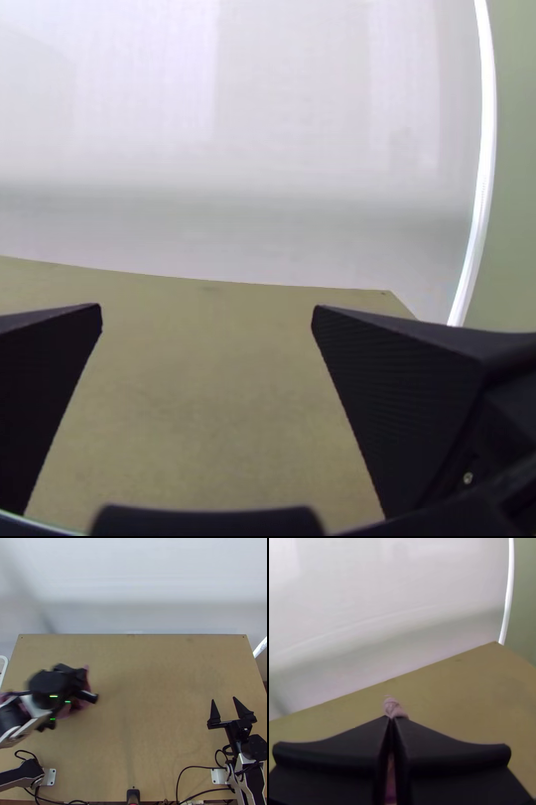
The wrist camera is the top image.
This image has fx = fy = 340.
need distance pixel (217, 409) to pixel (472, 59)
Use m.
0.812 m
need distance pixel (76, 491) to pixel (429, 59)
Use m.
0.830 m
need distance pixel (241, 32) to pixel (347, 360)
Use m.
0.620 m
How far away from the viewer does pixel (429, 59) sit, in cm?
55.3 cm
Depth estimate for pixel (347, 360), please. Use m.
0.092 m
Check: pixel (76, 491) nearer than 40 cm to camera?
Yes
